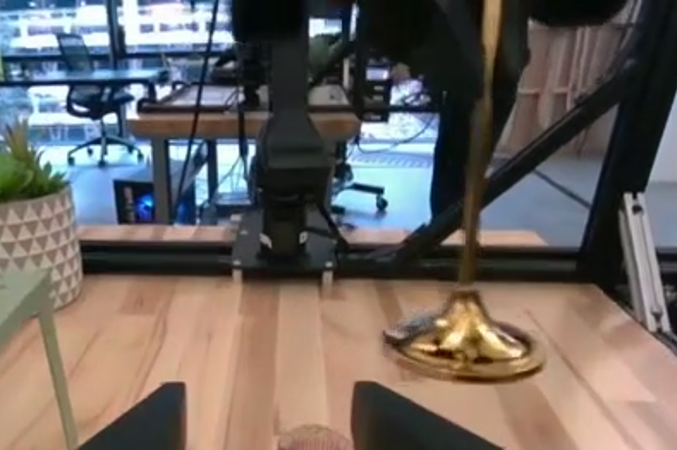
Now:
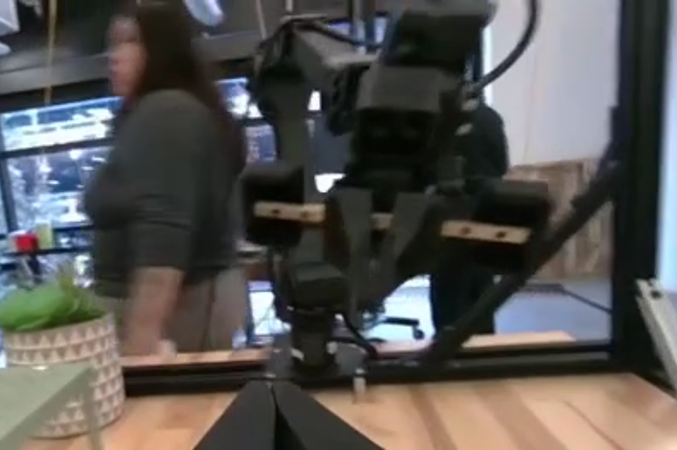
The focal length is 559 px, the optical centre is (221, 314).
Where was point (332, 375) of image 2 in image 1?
[301, 266]
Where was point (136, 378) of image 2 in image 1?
[95, 253]
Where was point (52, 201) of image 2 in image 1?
[1, 21]
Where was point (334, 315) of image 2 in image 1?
[308, 203]
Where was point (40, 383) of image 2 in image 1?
out of view
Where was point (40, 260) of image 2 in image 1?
out of view
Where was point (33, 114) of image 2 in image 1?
out of view
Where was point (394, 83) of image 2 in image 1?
out of view
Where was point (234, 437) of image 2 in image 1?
on the gripper
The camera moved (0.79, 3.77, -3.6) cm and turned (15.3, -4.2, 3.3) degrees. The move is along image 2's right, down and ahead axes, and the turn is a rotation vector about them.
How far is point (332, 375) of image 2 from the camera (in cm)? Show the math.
Same point in image 1: (301, 266)
Lens distortion: small
With the camera's turn undone = (301, 266) rotated by (-15.3, 4.2, -3.3) degrees = (346, 411)
Shift in y = 411 - 375 = 36 px
Pixels from centre = 411 - 314 = 97 px
Depth = (focal length · move down - pixels from centre · move ahead) / shift = (559 · 3.77 - 97 · (-3.6)) / 36 = (2107.43 - (-349.2)) / 36 = 2456.63 / 36 = 68.2 cm
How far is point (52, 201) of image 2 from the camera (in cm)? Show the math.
Same point in image 1: (1, 21)
Lens distortion: small
With the camera's turn undone = (1, 21) rotated by (-15.3, 4.2, -3.3) degrees = (54, 206)
Shift in y = 206 - 201 = 5 px, too small to triangulate
Estimated depth ≈ 479.1 cm
